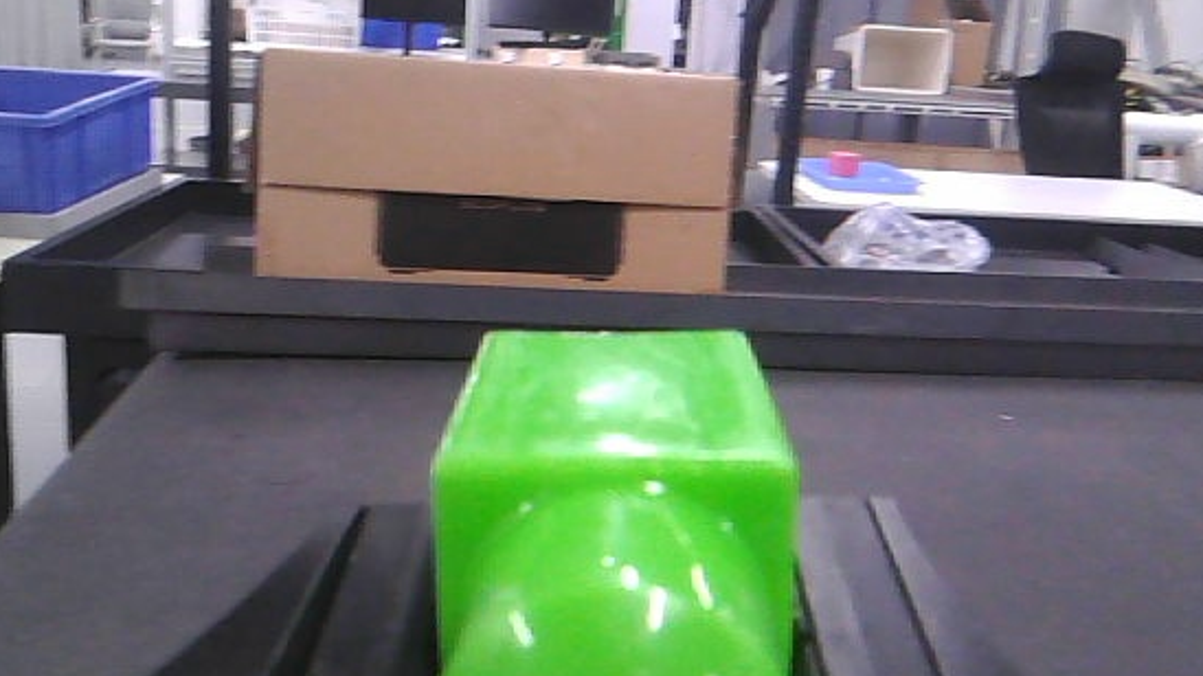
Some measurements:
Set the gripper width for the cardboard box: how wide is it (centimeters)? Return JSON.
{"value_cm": 20.4}

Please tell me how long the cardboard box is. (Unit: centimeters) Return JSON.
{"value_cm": 43.4}

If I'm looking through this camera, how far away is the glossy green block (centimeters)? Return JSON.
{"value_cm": 8.0}

